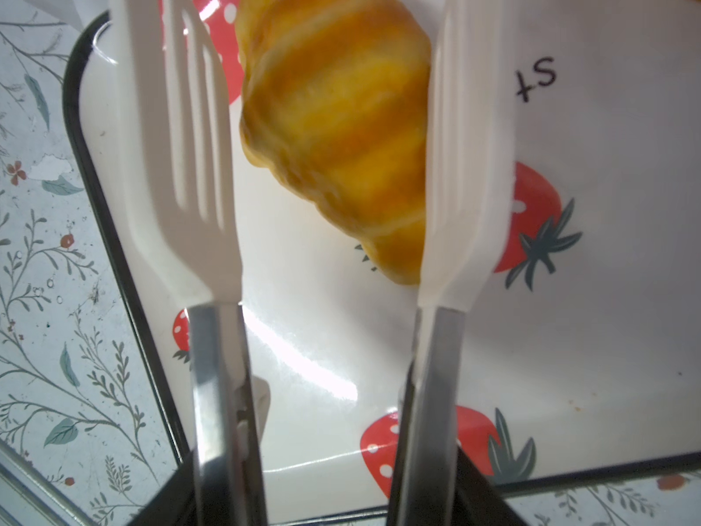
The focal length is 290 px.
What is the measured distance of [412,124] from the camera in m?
0.093

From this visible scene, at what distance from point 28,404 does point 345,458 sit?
224 mm

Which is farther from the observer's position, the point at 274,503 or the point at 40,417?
the point at 40,417

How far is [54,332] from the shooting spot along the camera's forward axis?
7.11 inches

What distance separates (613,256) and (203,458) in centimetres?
16.9

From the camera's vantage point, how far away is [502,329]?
0.479 ft

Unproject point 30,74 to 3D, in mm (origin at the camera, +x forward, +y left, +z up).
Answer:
(163, 197, 108)

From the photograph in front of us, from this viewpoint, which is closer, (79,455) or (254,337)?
(254,337)

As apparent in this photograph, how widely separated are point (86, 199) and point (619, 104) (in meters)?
0.277

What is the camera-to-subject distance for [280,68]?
0.093 m

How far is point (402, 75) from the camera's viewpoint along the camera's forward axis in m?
0.091

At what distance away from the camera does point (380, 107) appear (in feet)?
0.300

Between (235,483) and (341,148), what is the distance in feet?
0.281

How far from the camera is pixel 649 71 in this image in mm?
128

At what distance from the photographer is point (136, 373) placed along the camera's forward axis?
0.177m

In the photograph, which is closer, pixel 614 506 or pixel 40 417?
pixel 614 506

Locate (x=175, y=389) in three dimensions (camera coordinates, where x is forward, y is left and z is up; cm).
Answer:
(15.9, 9.9, -6.7)
